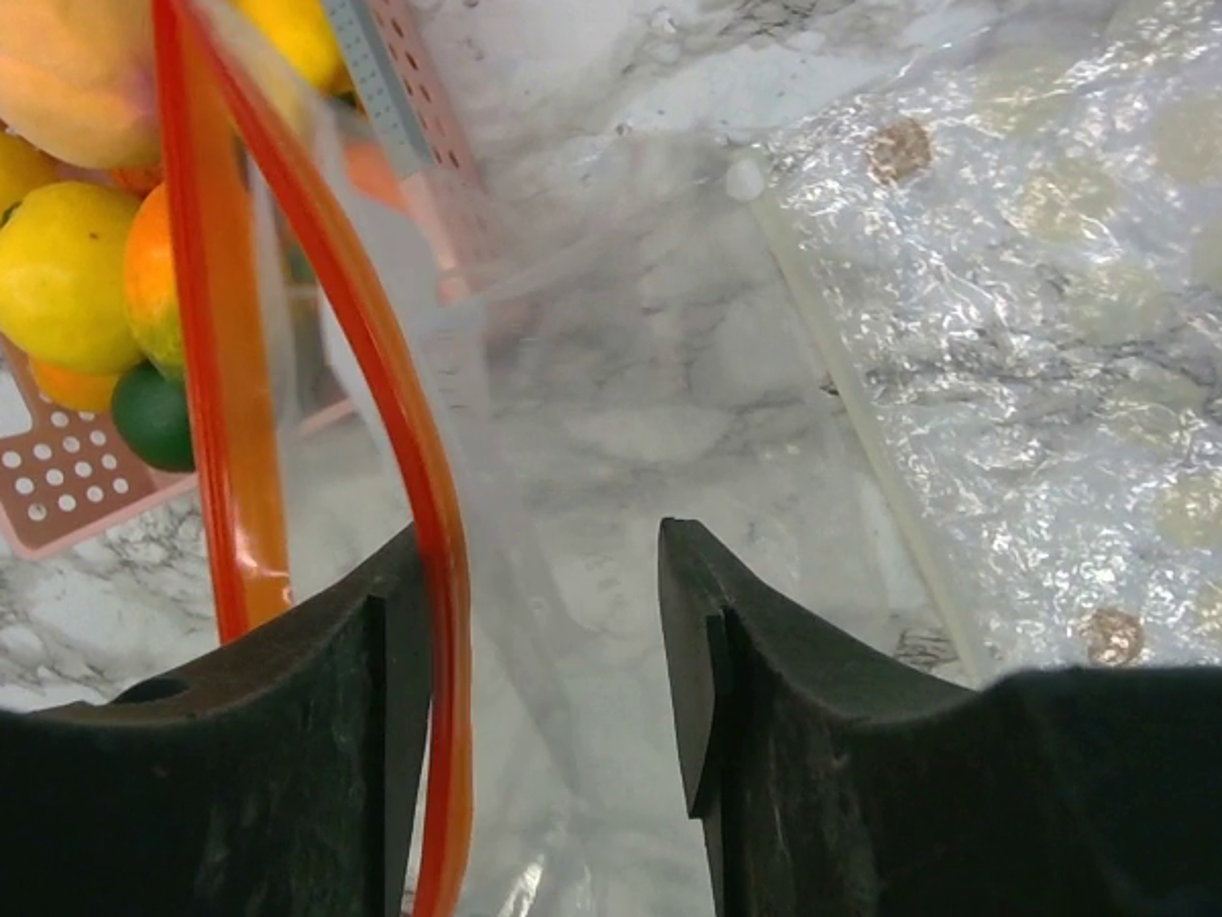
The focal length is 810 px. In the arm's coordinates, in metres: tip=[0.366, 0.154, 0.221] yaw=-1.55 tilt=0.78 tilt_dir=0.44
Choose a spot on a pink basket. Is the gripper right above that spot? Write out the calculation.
Pink basket: pixel (56, 481)
Spot straight below the gripper: (745, 395)
Error right in the picture ≈ -0.348 m
Error up in the picture ≈ -0.054 m
Picture right, in the arm's axes = (cos(yaw), sin(yaw)) = (cos(-1.55), sin(-1.55)) = (0.021, -1.000)
Picture up, in the arm's axes = (-sin(yaw), cos(yaw)) = (1.000, 0.021)
Move = error right × picture right + error up × picture up = -0.348 × (0.021, -1.000) + (-0.054) × (1.000, 0.021) = (-0.061, 0.347) m
Target = tip + move = (0.366, 0.154) + (-0.061, 0.347) = (0.305, 0.501) m
Length of the move = √((-0.061)² + 0.347²) = 0.352 m
Lined up (within 0.02 m)? 0.352 ≥ 0.02, so no
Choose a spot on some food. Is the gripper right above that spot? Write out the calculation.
Food: pixel (56, 247)
Spot straight below the gripper: (745, 395)
Error right in the picture ≈ -0.247 m
Error up in the picture ≈ 0.061 m
Picture right, in the arm's axes = (cos(yaw), sin(yaw)) = (cos(-1.55), sin(-1.55)) = (0.021, -1.000)
Picture up, in the arm's axes = (-sin(yaw), cos(yaw)) = (1.000, 0.021)
Move = error right × picture right + error up × picture up = -0.247 × (0.021, -1.000) + 0.061 × (1.000, 0.021) = (0.056, 0.248) m
Target = tip + move = (0.366, 0.154) + (0.056, 0.248) = (0.422, 0.402) m
Length of the move = √(0.056² + 0.248²) = 0.254 m
Lined up (within 0.02 m)? 0.254 ≥ 0.02, so no
